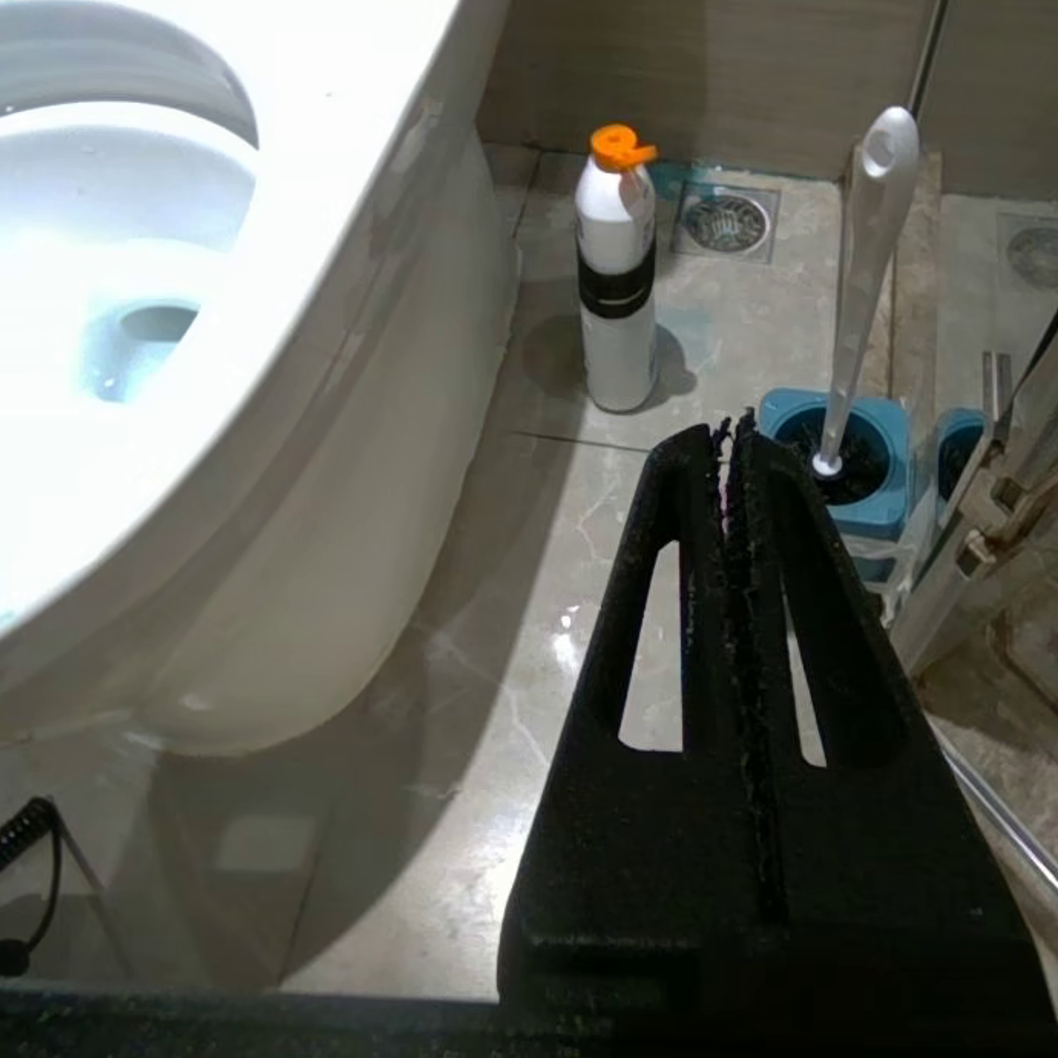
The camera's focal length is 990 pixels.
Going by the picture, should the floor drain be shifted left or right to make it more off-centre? right
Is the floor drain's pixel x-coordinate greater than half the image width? yes
